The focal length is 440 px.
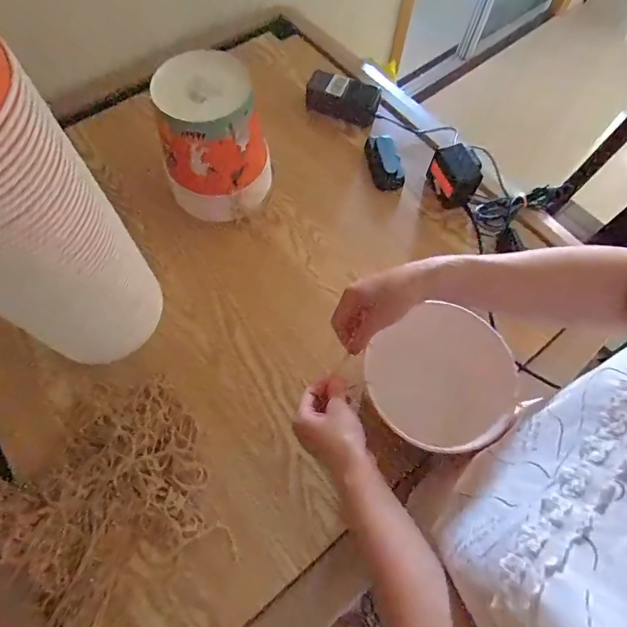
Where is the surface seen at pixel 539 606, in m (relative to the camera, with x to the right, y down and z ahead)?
(0.116, 0.150, 0.241)

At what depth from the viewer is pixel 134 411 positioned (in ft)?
1.80

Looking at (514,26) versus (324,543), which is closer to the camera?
(324,543)

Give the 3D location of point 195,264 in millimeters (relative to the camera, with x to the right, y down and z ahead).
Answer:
(-183, -78, 665)

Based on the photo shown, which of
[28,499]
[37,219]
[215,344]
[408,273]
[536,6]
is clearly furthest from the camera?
[536,6]

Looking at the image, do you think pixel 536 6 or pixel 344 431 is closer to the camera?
pixel 344 431

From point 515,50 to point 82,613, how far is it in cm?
275.7

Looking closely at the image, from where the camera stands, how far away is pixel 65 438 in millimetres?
545

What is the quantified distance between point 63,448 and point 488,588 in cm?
48.4

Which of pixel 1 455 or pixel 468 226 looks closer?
pixel 1 455

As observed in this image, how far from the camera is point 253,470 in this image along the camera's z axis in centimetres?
56.0

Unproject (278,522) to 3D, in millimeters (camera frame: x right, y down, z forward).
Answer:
(-43, 250, 547)

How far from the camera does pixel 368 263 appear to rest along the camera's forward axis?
2.236 ft

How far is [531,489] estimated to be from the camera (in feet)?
1.04

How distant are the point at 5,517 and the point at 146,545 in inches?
6.19

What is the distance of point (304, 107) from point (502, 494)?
685 mm

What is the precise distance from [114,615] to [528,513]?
0.45m

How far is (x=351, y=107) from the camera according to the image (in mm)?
759

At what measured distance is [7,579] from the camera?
0.47 m

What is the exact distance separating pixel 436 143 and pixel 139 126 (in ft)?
1.79

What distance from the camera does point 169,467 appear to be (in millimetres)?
534

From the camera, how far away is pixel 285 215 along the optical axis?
0.70 metres

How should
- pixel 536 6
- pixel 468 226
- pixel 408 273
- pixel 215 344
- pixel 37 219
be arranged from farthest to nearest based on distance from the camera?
pixel 536 6
pixel 468 226
pixel 215 344
pixel 408 273
pixel 37 219
